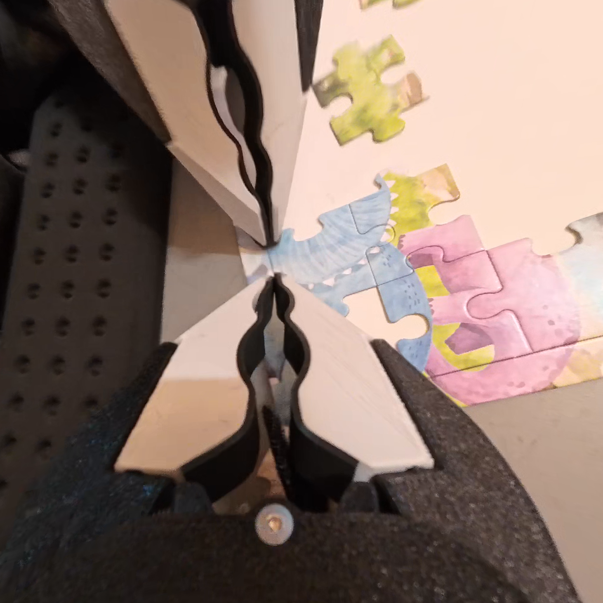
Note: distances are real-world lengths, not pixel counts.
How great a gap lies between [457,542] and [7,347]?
23.1 centimetres

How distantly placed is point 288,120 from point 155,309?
12.1 cm

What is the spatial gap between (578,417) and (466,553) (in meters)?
0.11

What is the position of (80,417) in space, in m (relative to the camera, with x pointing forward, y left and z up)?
(0.162, 0.115, -0.060)

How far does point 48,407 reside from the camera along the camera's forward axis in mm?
166

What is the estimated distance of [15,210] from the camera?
201 mm

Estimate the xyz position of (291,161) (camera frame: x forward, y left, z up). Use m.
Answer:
(0.146, 0.005, 0.060)

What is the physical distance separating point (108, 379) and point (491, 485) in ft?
0.56

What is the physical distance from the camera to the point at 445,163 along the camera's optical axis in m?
0.16

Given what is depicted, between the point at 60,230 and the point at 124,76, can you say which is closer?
the point at 124,76

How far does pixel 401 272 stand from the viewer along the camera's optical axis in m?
0.16

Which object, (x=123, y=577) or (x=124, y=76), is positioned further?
(x=124, y=76)

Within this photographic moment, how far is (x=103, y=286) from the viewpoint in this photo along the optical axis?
17.9cm

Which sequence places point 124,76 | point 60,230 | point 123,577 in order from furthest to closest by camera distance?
point 60,230, point 124,76, point 123,577

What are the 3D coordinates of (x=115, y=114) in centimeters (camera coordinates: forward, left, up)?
(20.2, 11.7, 11.6)

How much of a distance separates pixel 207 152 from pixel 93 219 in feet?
0.35

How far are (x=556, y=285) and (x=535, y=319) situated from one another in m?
0.01

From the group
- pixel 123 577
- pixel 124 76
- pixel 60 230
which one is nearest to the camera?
pixel 123 577

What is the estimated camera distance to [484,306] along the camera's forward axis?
14.5 cm

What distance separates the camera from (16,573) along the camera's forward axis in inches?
1.77

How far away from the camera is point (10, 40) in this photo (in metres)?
0.19

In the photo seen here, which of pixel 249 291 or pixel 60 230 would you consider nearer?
pixel 249 291

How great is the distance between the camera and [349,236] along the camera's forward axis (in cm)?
16.8
